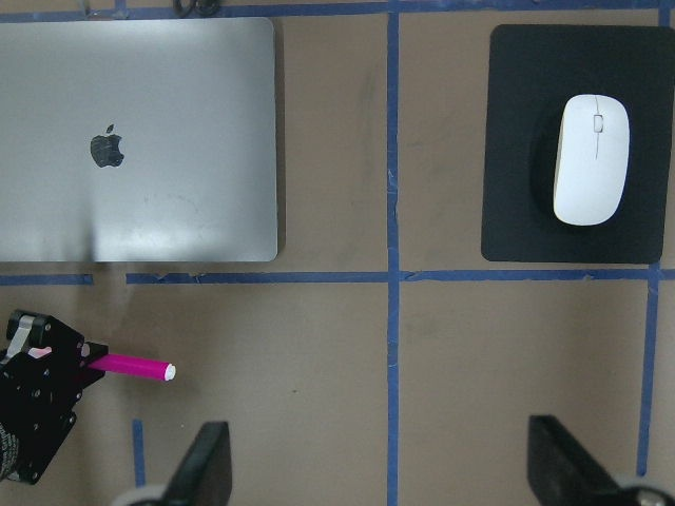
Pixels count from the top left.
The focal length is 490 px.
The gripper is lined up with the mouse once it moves 0.200 m to the right and 0.109 m up.
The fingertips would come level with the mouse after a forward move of 0.265 m.
